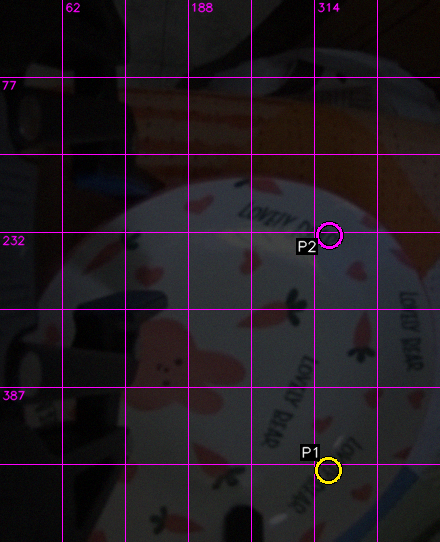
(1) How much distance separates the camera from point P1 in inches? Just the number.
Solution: 7.9
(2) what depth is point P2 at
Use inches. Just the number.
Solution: 7.0
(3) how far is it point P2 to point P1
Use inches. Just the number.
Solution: 4.7
